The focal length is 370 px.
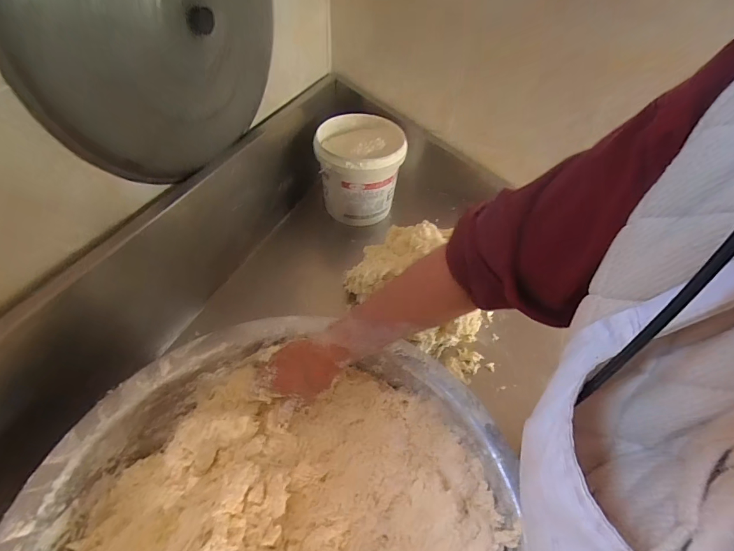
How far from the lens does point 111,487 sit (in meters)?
0.46

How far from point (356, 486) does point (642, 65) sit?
102.7cm

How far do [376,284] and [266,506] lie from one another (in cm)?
39.3

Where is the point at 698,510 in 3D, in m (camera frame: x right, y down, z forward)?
(0.115, 0.082, 0.129)

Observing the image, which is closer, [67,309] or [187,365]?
[187,365]

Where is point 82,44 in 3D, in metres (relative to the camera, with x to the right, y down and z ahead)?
(-0.316, -0.257, 0.412)

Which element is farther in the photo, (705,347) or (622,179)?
(622,179)

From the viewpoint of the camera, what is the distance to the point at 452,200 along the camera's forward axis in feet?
3.62

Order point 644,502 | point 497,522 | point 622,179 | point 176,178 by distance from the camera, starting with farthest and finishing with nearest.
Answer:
point 176,178 > point 497,522 > point 622,179 > point 644,502

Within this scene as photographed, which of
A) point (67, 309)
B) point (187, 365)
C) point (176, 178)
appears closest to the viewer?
point (187, 365)

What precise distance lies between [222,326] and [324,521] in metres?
0.56

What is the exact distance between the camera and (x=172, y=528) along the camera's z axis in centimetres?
41.1

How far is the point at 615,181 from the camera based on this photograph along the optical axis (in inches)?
9.16

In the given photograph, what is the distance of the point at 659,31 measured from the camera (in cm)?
75.8

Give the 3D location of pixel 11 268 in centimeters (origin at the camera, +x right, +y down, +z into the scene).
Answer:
(-42.9, -0.8, 44.7)

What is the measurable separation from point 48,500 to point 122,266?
1.584 ft

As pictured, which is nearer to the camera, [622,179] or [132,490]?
[622,179]

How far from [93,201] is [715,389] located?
0.65 meters

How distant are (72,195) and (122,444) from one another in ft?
1.08

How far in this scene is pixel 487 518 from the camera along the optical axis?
1.412 ft

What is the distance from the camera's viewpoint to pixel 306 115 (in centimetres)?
100.9

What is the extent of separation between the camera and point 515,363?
2.356 feet

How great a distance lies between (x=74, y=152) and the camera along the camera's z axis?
0.47 meters
